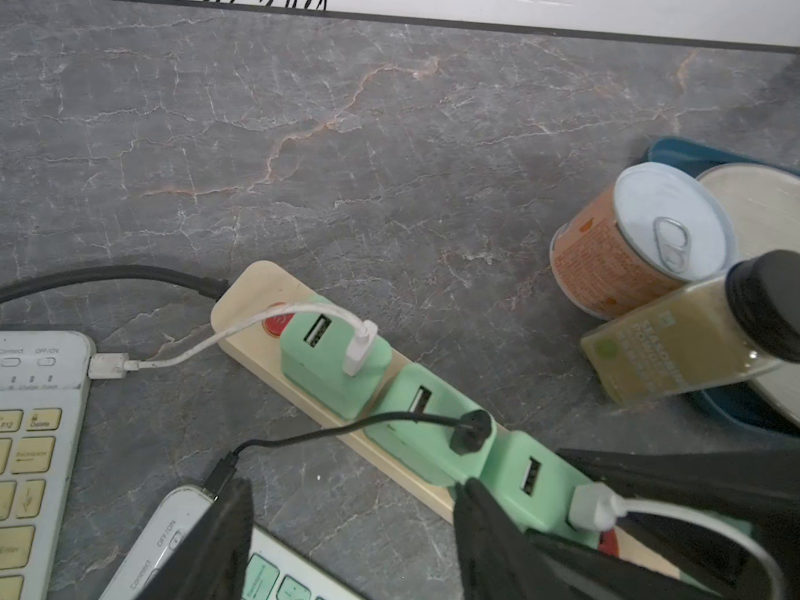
Question: Which way should the gripper drift, right or left, to steer clear of the blue tray at (735, 403)?
Answer: left

Question: Would the power strip be cut away before the middle if you cropped the photo bit by bit from its left side?
Answer: yes

